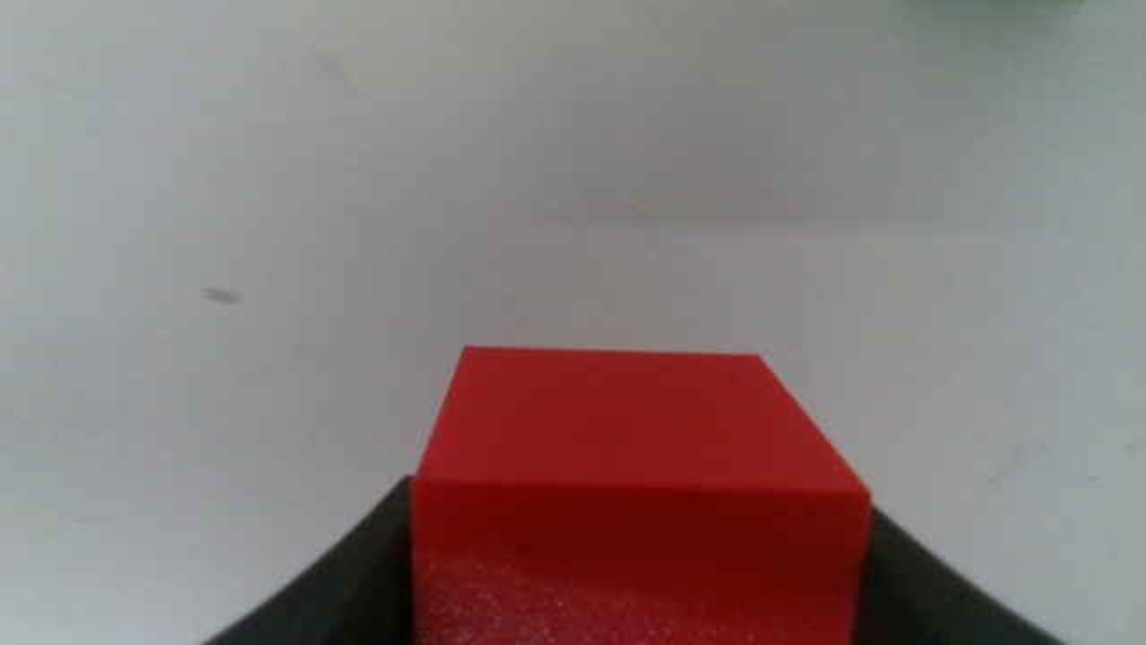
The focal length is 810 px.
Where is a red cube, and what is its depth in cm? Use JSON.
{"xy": [636, 484], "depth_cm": 8.5}
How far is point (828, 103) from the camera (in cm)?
20.0
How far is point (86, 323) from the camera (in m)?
0.20
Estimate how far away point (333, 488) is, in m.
0.21
